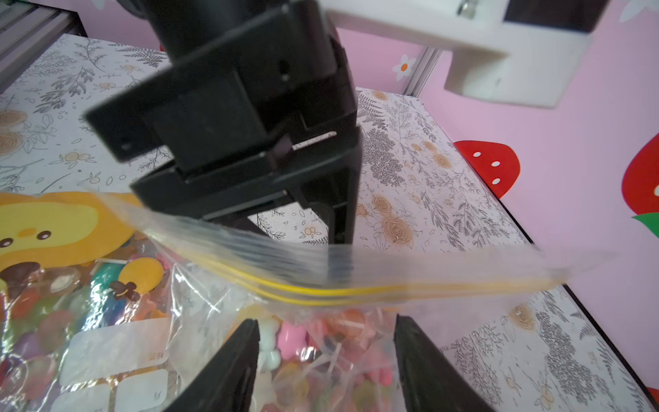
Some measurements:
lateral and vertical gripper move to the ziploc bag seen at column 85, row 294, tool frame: left 17.6 centimeters / down 4.3 centimeters
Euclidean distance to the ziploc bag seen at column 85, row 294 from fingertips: 19.1 centimeters
